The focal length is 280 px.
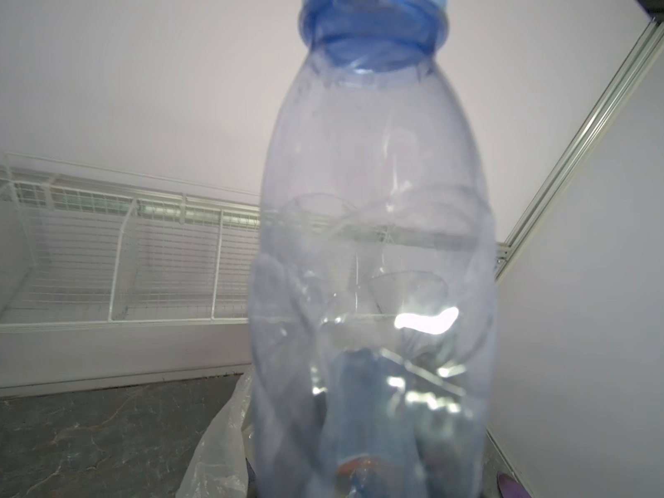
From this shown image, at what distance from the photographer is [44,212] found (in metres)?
0.426

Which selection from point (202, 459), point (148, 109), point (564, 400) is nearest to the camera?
point (202, 459)

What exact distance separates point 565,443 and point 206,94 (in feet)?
3.252

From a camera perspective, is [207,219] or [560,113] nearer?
[207,219]

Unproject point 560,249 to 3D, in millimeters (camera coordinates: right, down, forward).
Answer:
(594, 1, 666)

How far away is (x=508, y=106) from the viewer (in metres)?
0.541

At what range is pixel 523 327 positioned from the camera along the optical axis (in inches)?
28.90

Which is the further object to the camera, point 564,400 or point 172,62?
point 564,400

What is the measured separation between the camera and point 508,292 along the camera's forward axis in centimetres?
78.0

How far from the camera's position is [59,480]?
47.7 cm

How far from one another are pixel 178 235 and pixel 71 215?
0.430ft

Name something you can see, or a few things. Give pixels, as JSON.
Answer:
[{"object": "clear bottle", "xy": [369, 258]}]

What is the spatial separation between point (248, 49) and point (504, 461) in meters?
0.989

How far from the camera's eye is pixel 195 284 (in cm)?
56.5

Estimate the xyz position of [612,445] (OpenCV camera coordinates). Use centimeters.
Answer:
(59.9, 39.2, 54.1)

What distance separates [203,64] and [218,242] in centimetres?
24.8

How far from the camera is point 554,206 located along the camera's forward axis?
0.688m

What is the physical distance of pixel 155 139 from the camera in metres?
0.417
